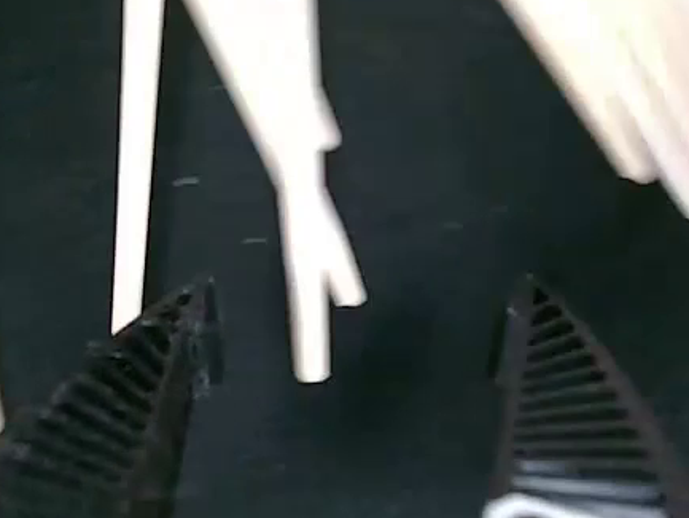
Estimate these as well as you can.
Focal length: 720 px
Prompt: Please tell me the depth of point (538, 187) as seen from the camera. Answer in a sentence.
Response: From where the picture was taken, point (538, 187) is about 145mm away.

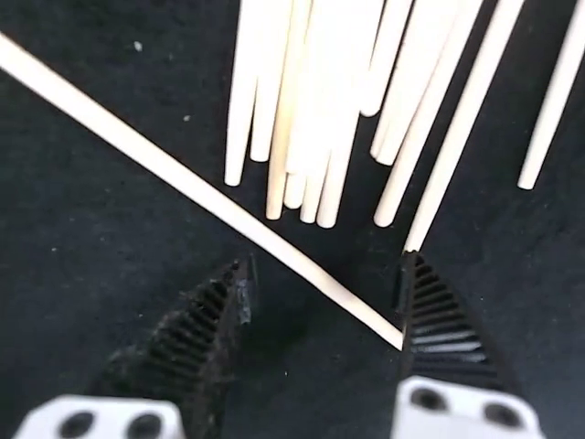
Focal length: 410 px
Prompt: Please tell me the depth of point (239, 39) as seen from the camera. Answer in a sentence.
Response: From where the picture was taken, point (239, 39) is about 98mm away.

